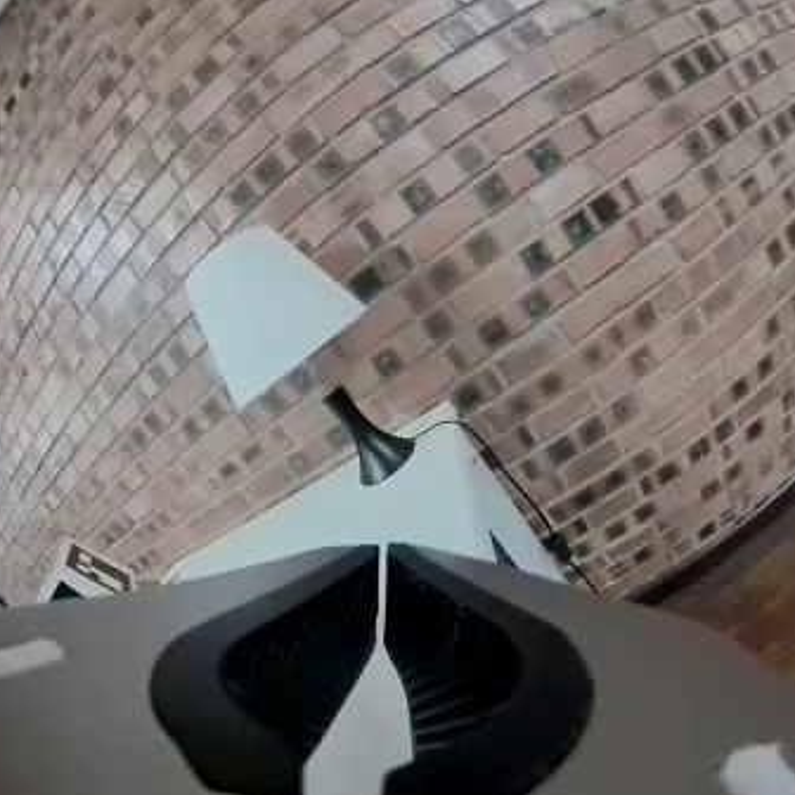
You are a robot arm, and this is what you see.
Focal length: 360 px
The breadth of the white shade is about 16 cm.
